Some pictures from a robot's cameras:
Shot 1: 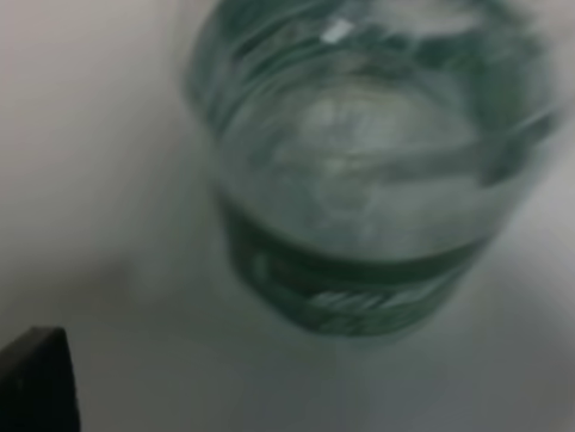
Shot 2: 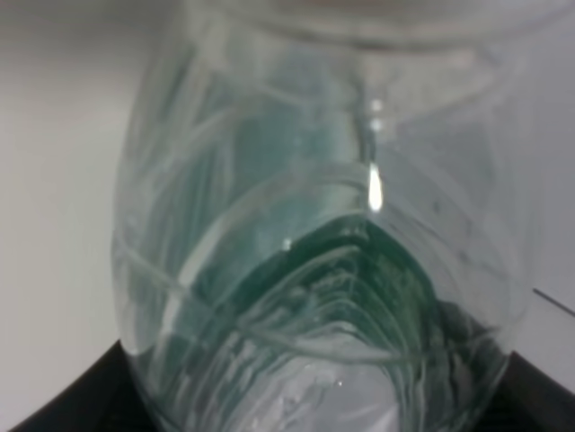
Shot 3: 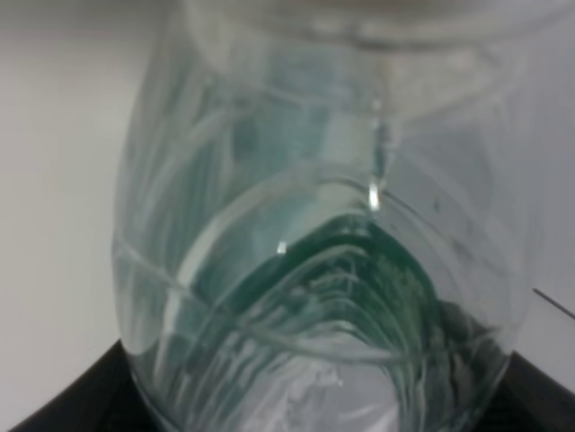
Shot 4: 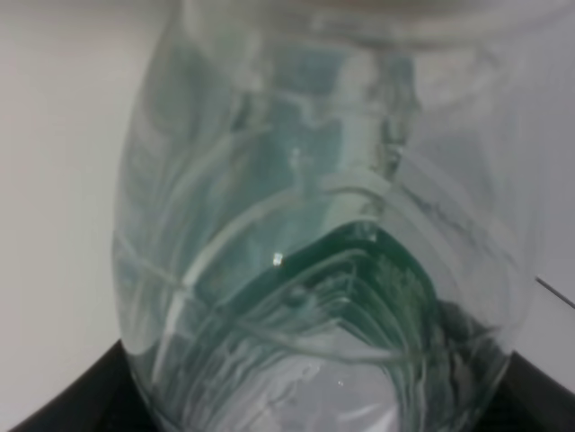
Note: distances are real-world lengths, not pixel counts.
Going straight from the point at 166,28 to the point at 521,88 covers 14.2 centimeters.
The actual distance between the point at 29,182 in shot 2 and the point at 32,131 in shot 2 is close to 1.8 centimeters.
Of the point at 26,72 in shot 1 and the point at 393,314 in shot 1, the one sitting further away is the point at 26,72 in shot 1.
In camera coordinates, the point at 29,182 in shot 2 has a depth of 19.1 centimeters.
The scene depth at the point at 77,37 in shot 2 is 18.7 centimeters.
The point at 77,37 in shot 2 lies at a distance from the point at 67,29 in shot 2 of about 0.4 centimeters.
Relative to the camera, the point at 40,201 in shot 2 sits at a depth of 19.4 centimeters.
